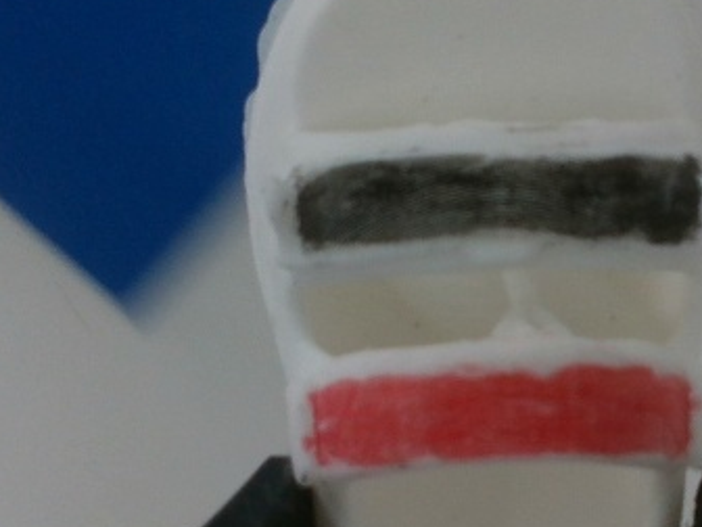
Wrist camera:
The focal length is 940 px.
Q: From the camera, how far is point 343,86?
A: I'd estimate 9.6 centimeters.
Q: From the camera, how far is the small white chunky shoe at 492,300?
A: I'd estimate 9.2 centimeters.
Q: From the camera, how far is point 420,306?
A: I'd estimate 9.4 centimeters.
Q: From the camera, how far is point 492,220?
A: I'd estimate 9.0 centimeters.
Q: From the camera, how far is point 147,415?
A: I'd estimate 23.0 centimeters.
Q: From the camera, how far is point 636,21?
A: I'd estimate 9.5 centimeters.
